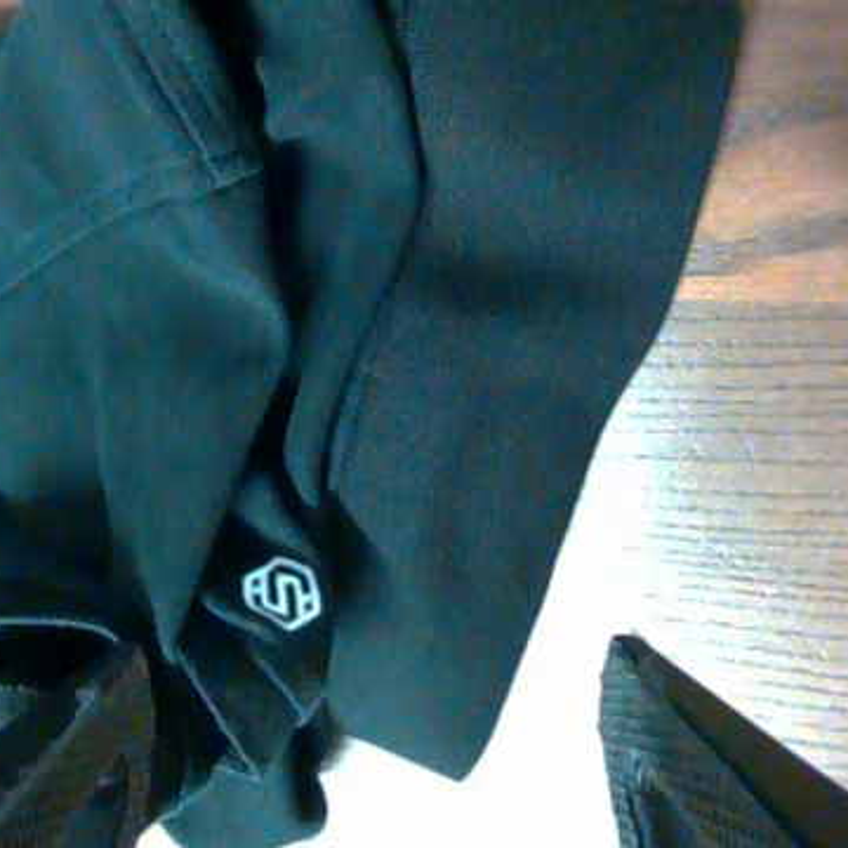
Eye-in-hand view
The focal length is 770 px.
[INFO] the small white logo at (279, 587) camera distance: 0.18 m
